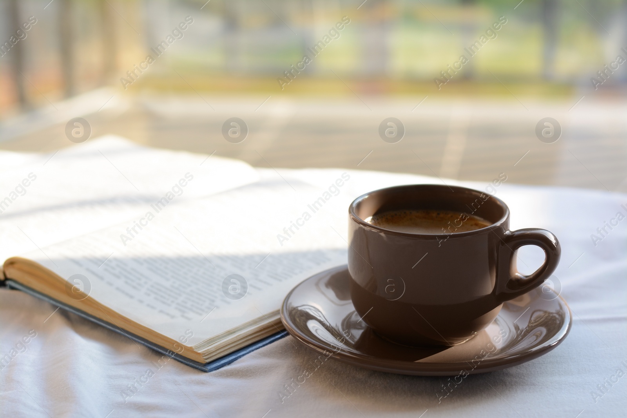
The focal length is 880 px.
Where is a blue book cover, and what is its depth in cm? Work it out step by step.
Location: (152, 344)
Edges: (8, 286), (286, 335)
Span in the image = sqrt((286 - 8)^2 + (335 - 286)^2) = 282 px
Physical span ≈ 14.8 cm
Distance from the camera = focal length * physical span / span in the image = 880 * 14.8 / 282 = 46.2 cm
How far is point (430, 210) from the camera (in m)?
0.50
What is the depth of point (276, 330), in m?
0.48
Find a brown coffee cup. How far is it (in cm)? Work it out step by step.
Location: (438, 265)
Edges: (350, 272), (559, 256)
Span in the image = sqrt((559 - 350)^2 + (272 - 256)^2) = 210 px
Physical span ≈ 10.5 cm
Distance from the camera = focal length * physical span / span in the image = 880 * 10.5 / 210 = 44.0 cm
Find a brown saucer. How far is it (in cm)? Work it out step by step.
Location: (371, 351)
Edges: (283, 323), (562, 341)
Span in the image = sqrt((562 - 283)^2 + (341 - 323)^2) = 280 px
Physical span ≈ 14.5 cm
Distance from the camera = focal length * physical span / span in the image = 880 * 14.5 / 280 = 45.6 cm
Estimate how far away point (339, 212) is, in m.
0.62
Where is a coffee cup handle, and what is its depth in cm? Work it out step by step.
Location: (508, 264)
Edges: (497, 300), (547, 230)
Span in the image = sqrt((547 - 497)^2 + (300 - 230)^2) = 86 px
Physical span ≈ 4.3 cm
Distance from the camera = focal length * physical span / span in the image = 880 * 4.3 / 86 = 44.0 cm
